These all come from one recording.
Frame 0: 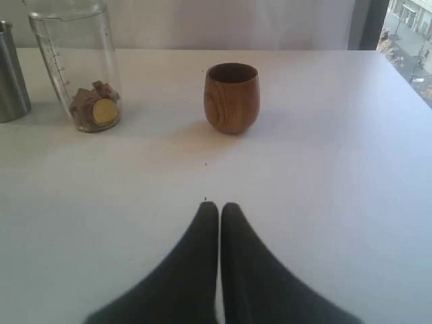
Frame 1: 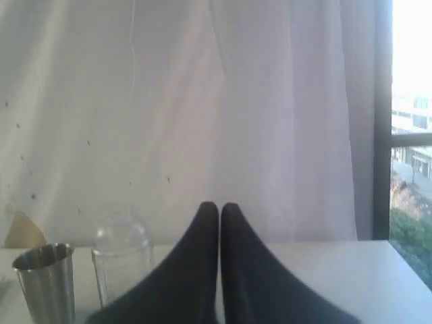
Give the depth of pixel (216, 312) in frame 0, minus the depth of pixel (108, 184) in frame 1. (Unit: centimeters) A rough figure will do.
-53 centimeters
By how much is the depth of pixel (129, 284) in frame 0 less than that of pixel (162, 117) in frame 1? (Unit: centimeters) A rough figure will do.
47 centimeters
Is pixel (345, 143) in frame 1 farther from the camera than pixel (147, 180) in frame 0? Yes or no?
yes
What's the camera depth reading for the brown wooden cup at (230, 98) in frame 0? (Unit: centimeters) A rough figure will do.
41 centimeters
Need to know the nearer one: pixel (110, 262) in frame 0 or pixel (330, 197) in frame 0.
pixel (110, 262) in frame 0
